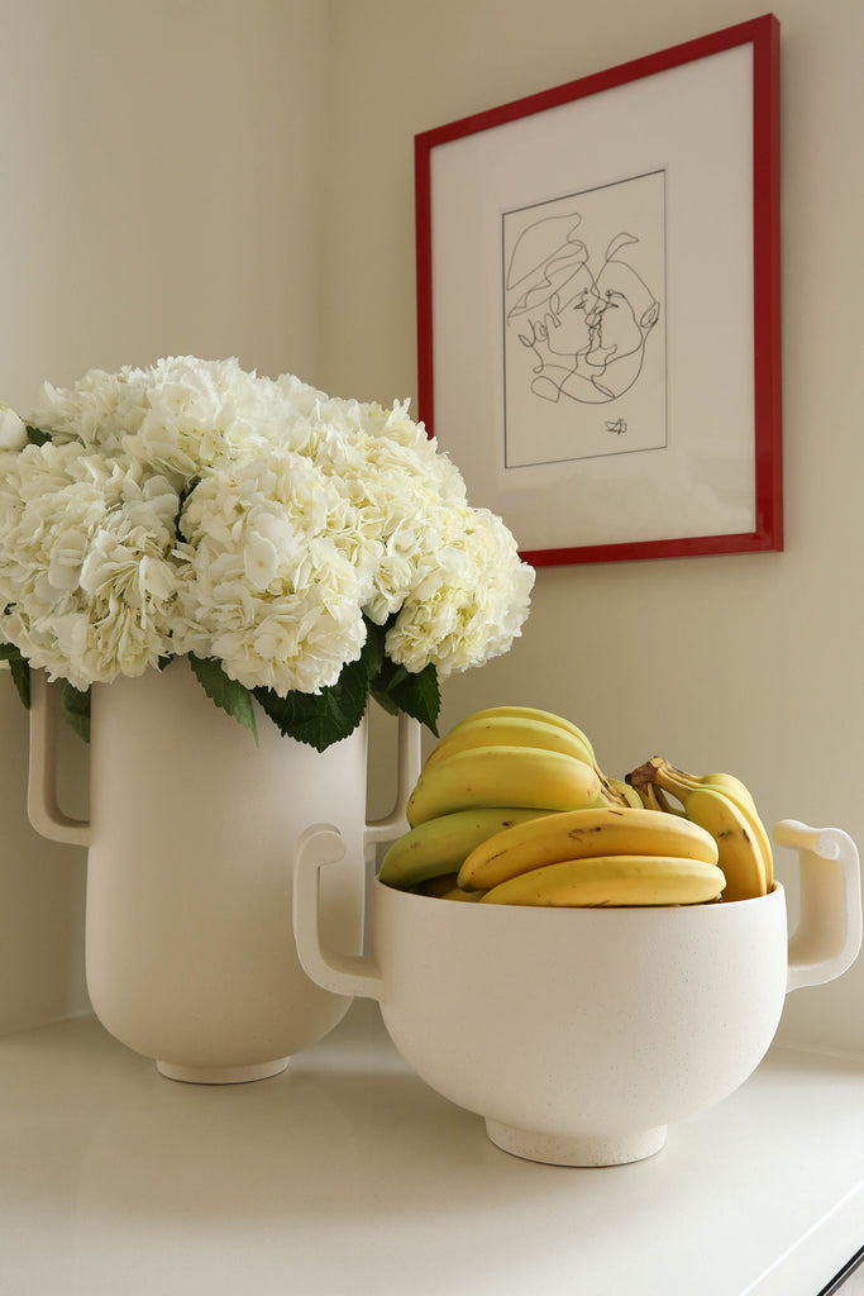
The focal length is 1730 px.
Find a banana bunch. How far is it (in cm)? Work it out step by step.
Location: (571, 823)
Endpoints: (407, 808), (768, 847)
Size in the image = sqrt((768 - 407)^2 + (847 - 808)^2) = 363 px
Physical size ≈ 26.8 cm
Depth = focal length * physical size / size in the image = 1730 * 26.8 / 363 = 127.7 cm
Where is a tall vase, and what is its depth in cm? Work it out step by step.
Location: (208, 870)
Endpoints: (168, 667), (247, 1080)
Size in the image = sqrt((247 - 168)^2 + (1080 - 667)^2) = 420 px
Physical size ≈ 34.0 cm
Depth = focal length * physical size / size in the image = 1730 * 34.0 / 420 = 140.0 cm
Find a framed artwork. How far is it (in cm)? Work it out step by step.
Location: (612, 306)
Endpoints: (597, 558), (625, 65)
Size in the image = sqrt((625 - 597)^2 + (558 - 65)^2) = 494 px
Physical size ≈ 47.1 cm
Depth = focal length * physical size / size in the image = 1730 * 47.1 / 494 = 164.9 cm
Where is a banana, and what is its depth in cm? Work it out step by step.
Location: (583, 843)
Endpoints: (467, 858), (707, 832)
Size in the image = sqrt((707 - 467)^2 + (858 - 832)^2) = 241 px
Physical size ≈ 17.0 cm
Depth = focal length * physical size / size in the image = 1730 * 17.0 / 241 = 122.0 cm
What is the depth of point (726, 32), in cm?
156.9
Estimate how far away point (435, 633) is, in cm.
138.5
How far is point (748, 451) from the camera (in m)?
1.557
